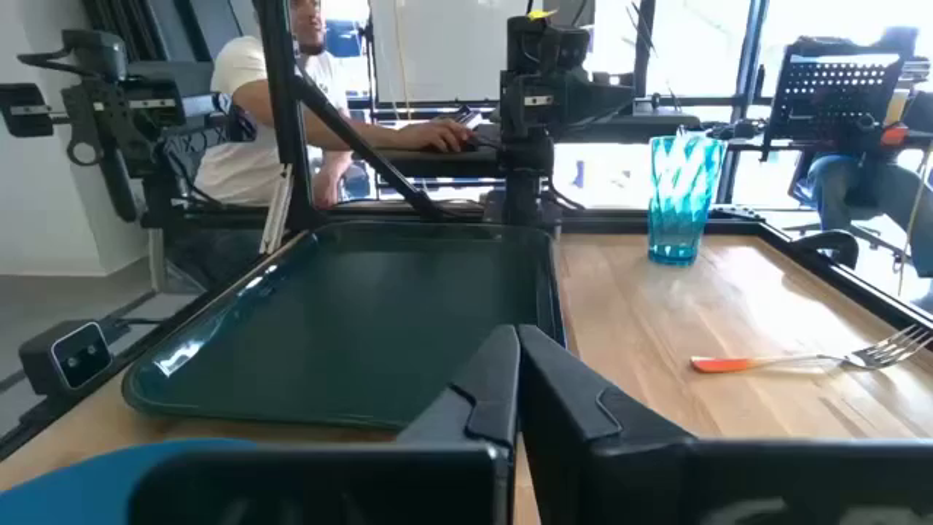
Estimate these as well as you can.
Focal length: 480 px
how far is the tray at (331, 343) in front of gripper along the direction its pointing 11.7 in
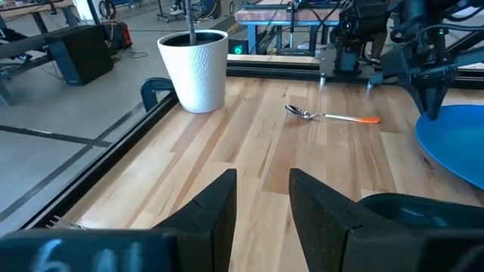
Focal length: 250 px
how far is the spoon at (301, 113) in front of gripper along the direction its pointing 14.3 in
